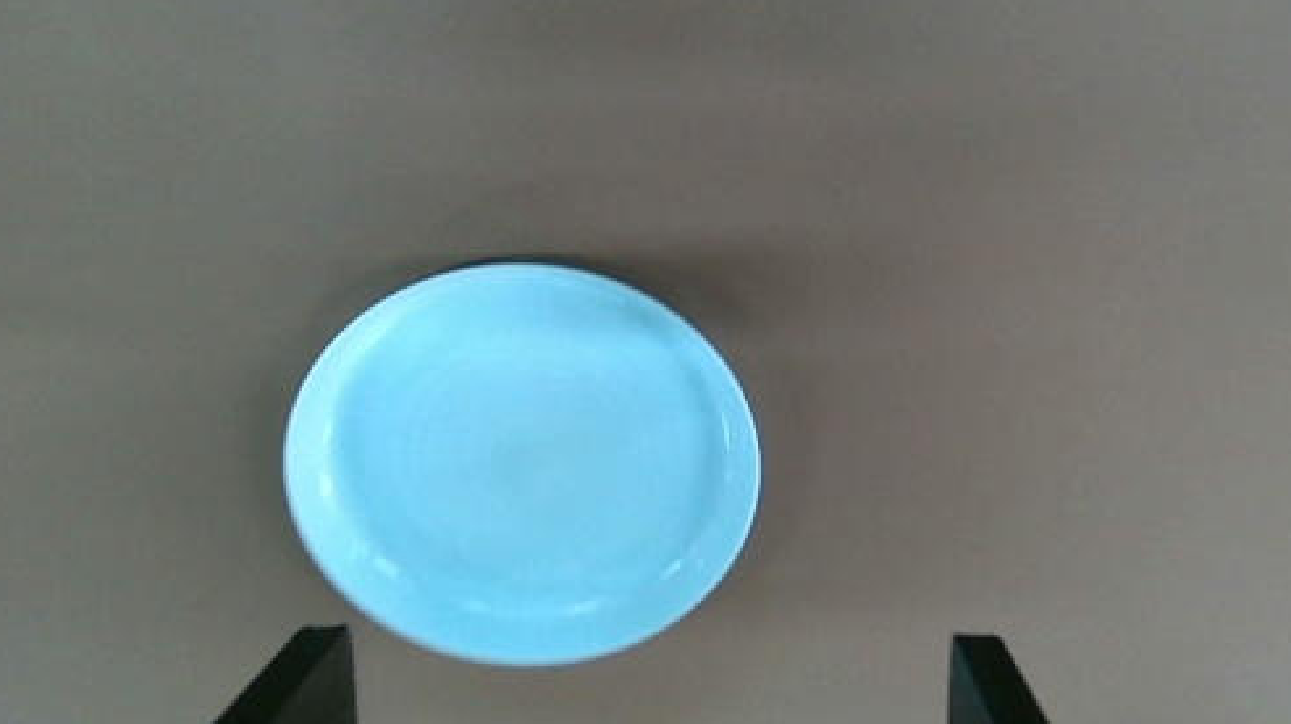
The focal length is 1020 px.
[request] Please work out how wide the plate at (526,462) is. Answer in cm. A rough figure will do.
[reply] 19 cm
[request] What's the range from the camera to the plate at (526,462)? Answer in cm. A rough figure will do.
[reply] 42 cm
